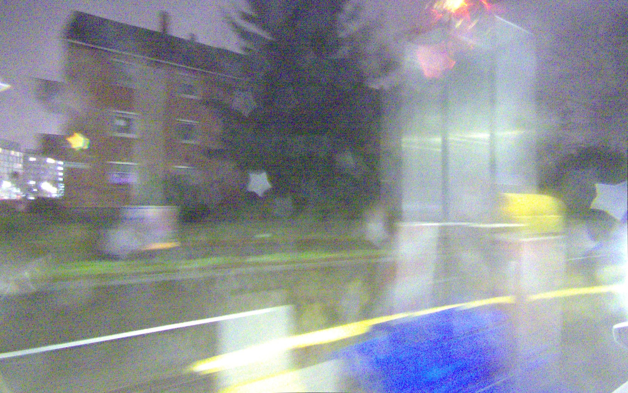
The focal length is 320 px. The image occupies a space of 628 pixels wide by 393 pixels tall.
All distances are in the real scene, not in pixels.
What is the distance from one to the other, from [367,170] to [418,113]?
11.2 meters

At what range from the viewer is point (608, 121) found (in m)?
14.0

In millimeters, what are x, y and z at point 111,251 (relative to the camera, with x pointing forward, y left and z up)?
(8537, 5437, -1324)

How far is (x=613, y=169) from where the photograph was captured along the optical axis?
2771 centimetres

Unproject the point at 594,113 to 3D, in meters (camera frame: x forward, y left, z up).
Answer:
(15.81, -13.64, 4.00)

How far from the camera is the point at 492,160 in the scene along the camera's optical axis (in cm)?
265

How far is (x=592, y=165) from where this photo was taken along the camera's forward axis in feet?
92.5

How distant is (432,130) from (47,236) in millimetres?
9942

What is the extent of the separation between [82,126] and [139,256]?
47.9ft

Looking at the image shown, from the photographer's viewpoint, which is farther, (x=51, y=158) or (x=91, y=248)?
(x=51, y=158)

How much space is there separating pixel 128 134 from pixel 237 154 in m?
8.88

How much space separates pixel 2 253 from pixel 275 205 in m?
9.52

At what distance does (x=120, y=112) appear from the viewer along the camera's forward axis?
18309 mm

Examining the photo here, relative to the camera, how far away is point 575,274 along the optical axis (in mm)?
6285

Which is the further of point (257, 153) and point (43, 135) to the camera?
point (43, 135)

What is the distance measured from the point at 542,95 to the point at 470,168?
77cm

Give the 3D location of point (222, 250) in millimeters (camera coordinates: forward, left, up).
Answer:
(8788, 2564, -1354)

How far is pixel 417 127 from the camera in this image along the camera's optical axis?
3360 millimetres

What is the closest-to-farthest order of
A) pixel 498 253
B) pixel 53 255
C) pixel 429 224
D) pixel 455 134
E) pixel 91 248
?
pixel 498 253
pixel 455 134
pixel 429 224
pixel 53 255
pixel 91 248

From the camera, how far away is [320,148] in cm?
1455

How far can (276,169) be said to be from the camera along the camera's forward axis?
45.8 ft

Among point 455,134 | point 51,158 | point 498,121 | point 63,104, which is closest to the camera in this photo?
point 498,121

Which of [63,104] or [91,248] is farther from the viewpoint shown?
[63,104]
